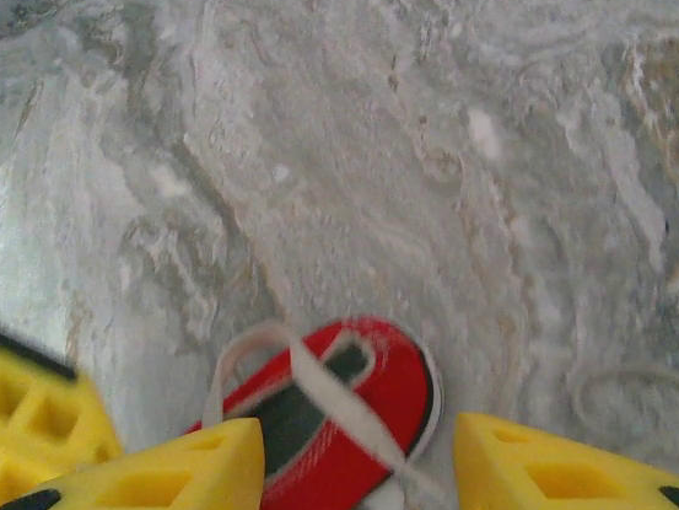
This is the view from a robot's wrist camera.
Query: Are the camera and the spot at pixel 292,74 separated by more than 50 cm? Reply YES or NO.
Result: NO
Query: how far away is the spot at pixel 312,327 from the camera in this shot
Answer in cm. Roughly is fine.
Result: 24 cm
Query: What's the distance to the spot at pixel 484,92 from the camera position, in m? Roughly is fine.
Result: 0.25 m
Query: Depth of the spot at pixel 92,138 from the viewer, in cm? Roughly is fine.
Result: 36 cm
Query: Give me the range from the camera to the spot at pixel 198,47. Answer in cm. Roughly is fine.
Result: 35 cm
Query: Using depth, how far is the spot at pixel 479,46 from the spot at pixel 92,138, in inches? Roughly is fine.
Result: 11 in
